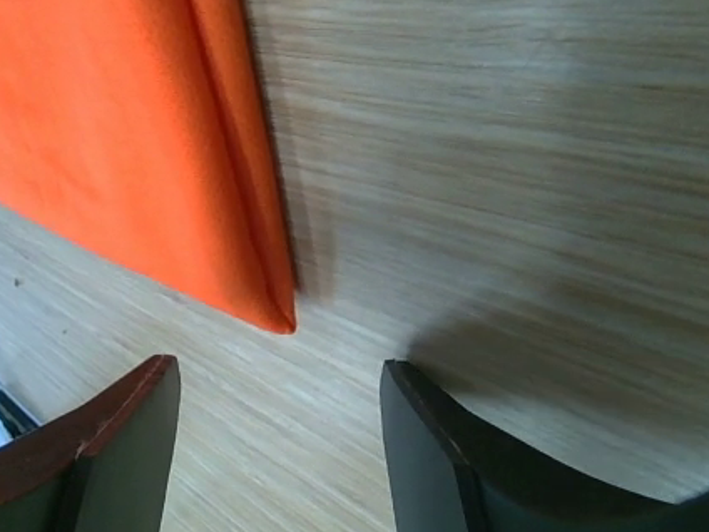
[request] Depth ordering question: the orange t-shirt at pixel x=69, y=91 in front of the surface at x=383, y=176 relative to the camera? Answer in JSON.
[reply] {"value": false}
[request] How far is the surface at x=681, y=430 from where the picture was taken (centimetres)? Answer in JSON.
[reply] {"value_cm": 11.0}
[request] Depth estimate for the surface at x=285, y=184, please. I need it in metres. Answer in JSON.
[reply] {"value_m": 0.146}
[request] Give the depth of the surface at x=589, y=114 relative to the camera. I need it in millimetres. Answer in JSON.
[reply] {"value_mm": 93}
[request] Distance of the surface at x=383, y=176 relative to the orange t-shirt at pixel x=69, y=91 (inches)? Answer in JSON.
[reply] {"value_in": 3.3}
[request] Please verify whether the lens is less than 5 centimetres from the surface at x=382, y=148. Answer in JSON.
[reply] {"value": false}
